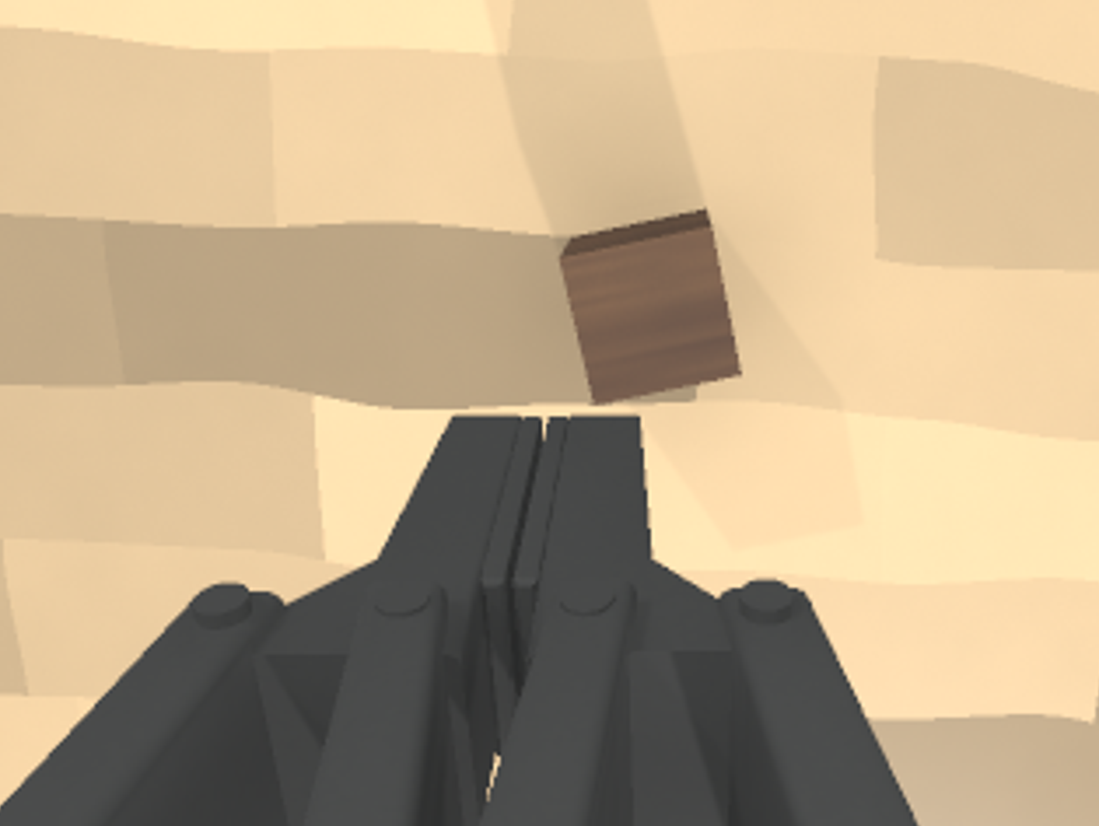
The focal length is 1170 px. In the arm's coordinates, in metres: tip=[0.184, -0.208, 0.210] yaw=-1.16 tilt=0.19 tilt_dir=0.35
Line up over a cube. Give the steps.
Cube: at (649, 306)
Going straight down, the gripper lands at: (599, 311)
Gap right in the image ≈ 0.010 m
Gap up in the image ≈ 0.001 m
Image right, in the arm's axes = (cos(yaw), sin(yaw)) = (cos(-1.16), sin(-1.16)) = (0.399, -0.917)
Image up, in the arm's axes = (-sin(yaw), cos(yaw)) = (0.917, 0.399)
Move = gap right × image right + gap up × image up = 0.010 × (0.399, -0.917) + 0.001 × (0.917, 0.399) = (0.005, -0.009) m
Target = tip + move = (0.184, -0.208) + (0.005, -0.009) = (0.189, -0.217) m
Distance to move = √(0.005² + (-0.009)²) = 0.010 m
Lined up before moving (within 0.02 m)? 0.010 < 0.02, so yes
